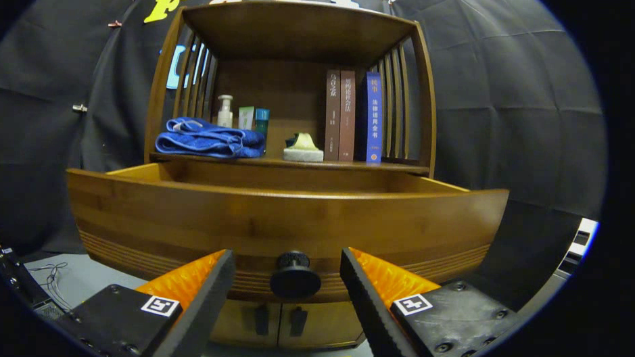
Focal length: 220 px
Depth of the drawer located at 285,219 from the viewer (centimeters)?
15.8 centimeters

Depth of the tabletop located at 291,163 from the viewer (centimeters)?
35.5 centimeters

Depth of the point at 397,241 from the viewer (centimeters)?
17.7 centimeters

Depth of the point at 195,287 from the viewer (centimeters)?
8.7 centimeters

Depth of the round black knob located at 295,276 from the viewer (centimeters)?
12.9 centimeters

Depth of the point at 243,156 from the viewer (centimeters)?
36.0 centimeters

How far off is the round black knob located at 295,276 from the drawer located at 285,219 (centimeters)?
4.9 centimeters

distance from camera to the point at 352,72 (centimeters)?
52.7 centimeters

